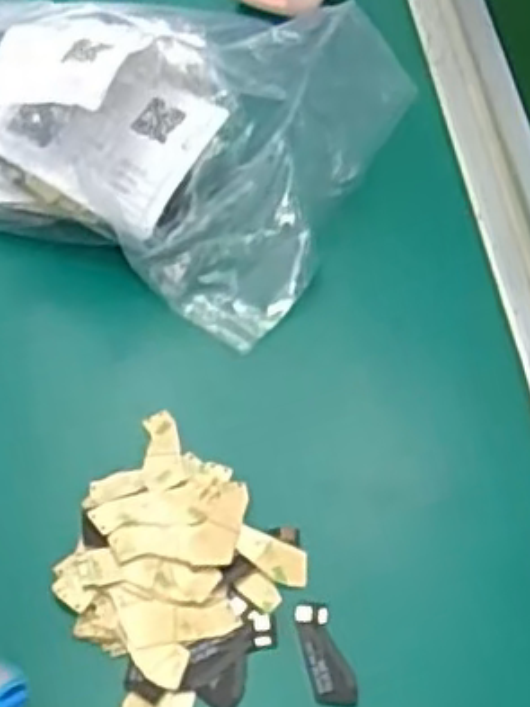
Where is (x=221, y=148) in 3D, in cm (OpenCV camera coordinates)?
(-1.5, -7.5, 40.9)

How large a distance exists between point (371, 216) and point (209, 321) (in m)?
0.078

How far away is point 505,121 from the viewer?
0.488 metres

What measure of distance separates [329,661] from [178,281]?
0.517ft

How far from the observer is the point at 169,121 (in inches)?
16.59

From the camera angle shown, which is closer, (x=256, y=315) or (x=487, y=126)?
(x=256, y=315)

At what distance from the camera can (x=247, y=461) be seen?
0.379 metres

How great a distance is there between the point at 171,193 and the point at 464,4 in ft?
0.681

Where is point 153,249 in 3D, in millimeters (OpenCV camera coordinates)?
(-41, -38, 411)

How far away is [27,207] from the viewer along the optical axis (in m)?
0.425

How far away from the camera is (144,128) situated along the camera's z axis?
1.373ft

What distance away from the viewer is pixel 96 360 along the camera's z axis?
41.0 cm

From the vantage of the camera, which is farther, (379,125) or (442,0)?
(442,0)

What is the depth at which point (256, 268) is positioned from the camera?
413mm

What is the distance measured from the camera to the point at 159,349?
1.341 ft

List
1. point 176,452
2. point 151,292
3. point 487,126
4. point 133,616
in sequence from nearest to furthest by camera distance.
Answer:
point 133,616 → point 176,452 → point 151,292 → point 487,126

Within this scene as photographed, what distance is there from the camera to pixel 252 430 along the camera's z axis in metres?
0.386

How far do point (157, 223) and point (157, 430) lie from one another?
0.261ft

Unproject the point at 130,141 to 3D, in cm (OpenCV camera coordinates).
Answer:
(-4.9, -7.7, 41.3)

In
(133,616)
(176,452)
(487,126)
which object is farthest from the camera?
(487,126)

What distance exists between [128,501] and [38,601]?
4.3 cm

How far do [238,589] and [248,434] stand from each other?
6.1cm
